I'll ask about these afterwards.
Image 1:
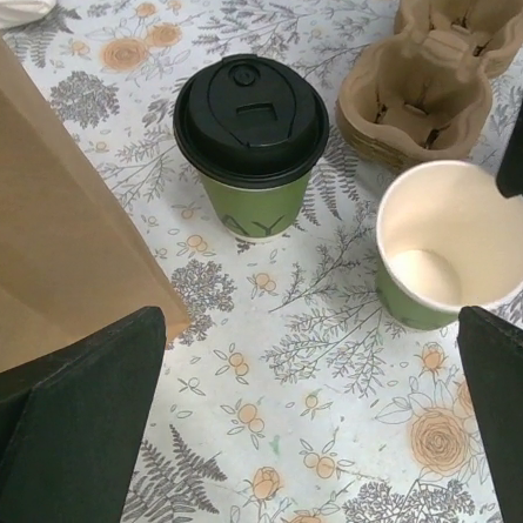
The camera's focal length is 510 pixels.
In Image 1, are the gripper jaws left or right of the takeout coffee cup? left
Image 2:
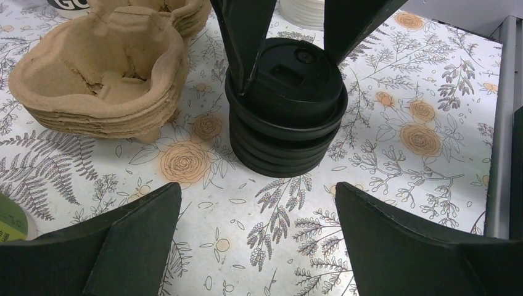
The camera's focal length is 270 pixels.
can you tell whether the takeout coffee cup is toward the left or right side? left
